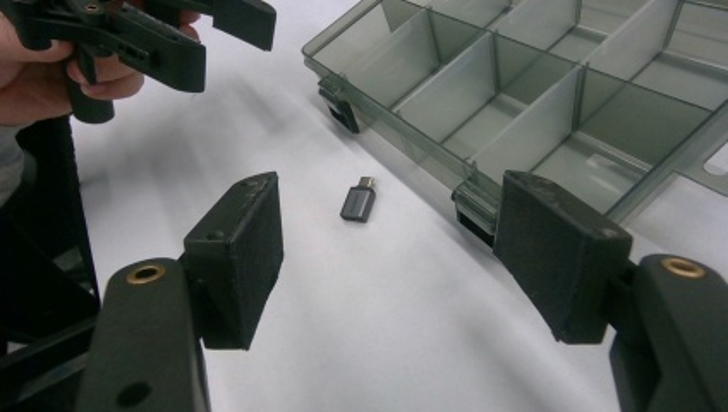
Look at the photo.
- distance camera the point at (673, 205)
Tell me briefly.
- Maybe 151 mm.
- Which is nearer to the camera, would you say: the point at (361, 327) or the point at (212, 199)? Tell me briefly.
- The point at (361, 327) is in front.
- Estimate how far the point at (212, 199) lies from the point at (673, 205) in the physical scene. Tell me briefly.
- 253 mm
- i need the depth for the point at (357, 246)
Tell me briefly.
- That's 194 mm.
